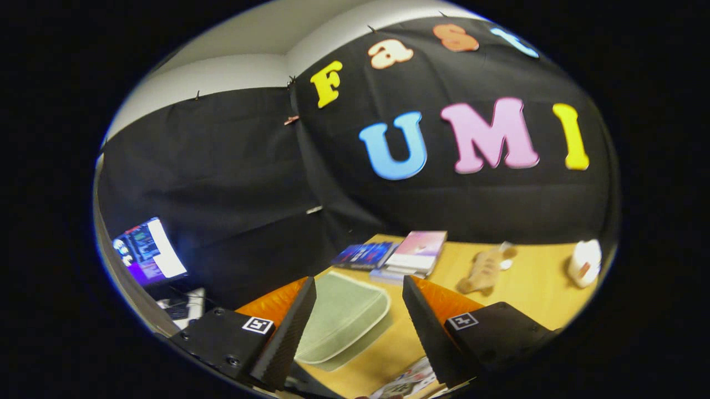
Input: Let me know the depth of pixel (411,270). I need it in cm.
Output: 53.2
Input: Figure out whether pixel (492,244) or pixel (300,173) is nearer the camera.
Output: pixel (492,244)
Input: Give me the depth of pixel (239,237). I need it in cm.
Output: 85.5
